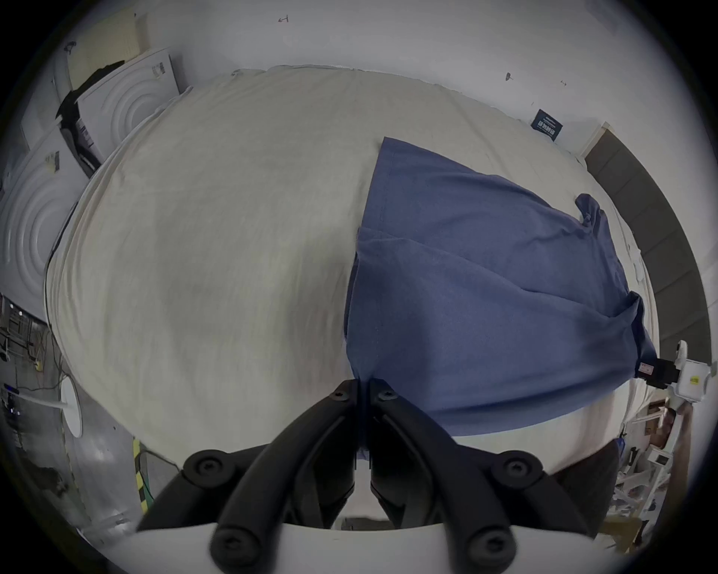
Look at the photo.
**Question:** i need the depth for the spot at pixel (410, 138)
**Answer:** 28.7 cm

**Question:** Tell me the distance between the spot at pixel (341, 314) and the spot at pixel (269, 122).
**Answer:** 35.9 cm

**Question:** From this vantage point, how far off is the spot at pixel (202, 130)?
**Answer:** 27.5 cm

**Question:** Need depth of the spot at pixel (406, 121) from the camera.
**Answer:** 31.4 cm

